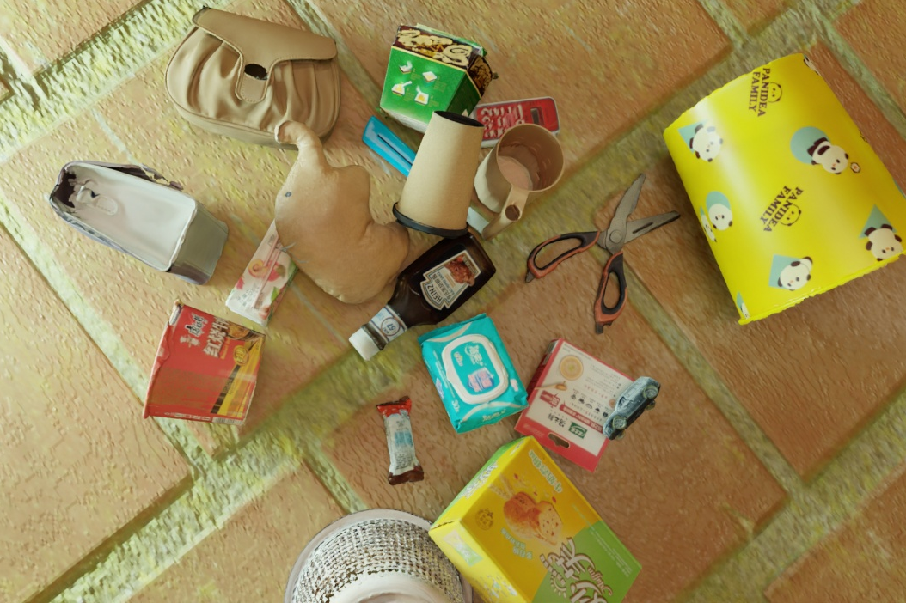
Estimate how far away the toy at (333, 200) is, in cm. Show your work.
Opposite edges: (275, 130), (383, 289)
Actual size parallel to the image plane ≈ 22.3 cm
Apparent size = √((383 − 275)² + (289 − 130)²) = 192 px
Focal length ≈ 790 px
Depth = focal length × actual size ÷ apparent size = 790 × 22.3 ÷ 192 = 91.8 cm
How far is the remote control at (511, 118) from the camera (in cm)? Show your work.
Opposite edges: (474, 118), (555, 102)
Actual size parallel to the image plane ≈ 10.6 cm
Apparent size = √((555 − 474)² + (118 − 102)²) = 83 px
Depth = focal length × actual size ÷ apparent size = 790 × 10.6 ÷ 83 = 100.9 cm
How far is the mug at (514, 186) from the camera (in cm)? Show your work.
Opposite edges: (555, 136), (468, 222)
Actual size parallel to the image plane ≈ 14.8 cm
Apparent size = √((555 − 468)² + (222 − 136)²) = 122 px
Depth = focal length × actual size ÷ apparent size = 790 × 14.8 ÷ 122 = 95.8 cm
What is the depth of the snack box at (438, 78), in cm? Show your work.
Opposite edges: (391, 46), (495, 78)
Actual size parallel to the image plane ≈ 13.2 cm
Apparent size = √((495 − 391)² + (78 − 46)²) = 109 px
Depth = focal length × actual size ÷ apparent size = 790 × 13.2 ÷ 109 = 95.7 cm
